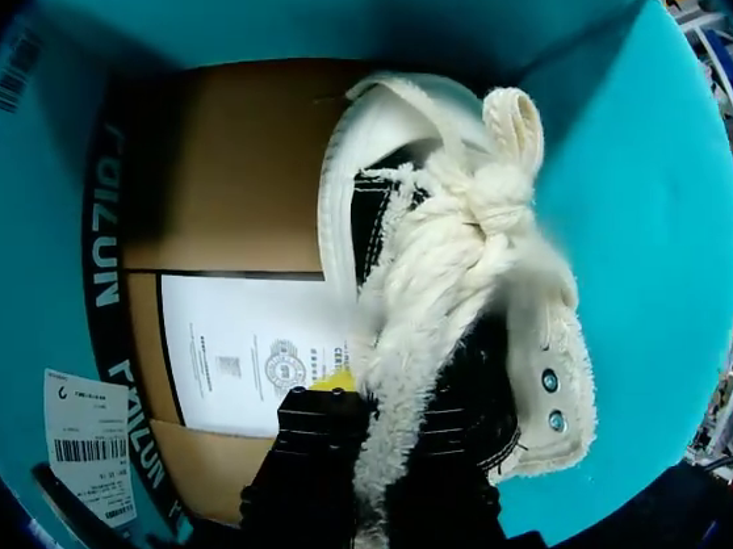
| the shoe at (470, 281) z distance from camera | 3 inches |
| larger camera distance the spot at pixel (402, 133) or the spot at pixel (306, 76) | the spot at pixel (306, 76) |
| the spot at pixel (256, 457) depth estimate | 6 inches |
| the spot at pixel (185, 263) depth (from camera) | 6 inches |
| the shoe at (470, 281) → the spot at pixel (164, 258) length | 7 inches |
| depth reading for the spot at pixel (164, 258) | 6 inches |
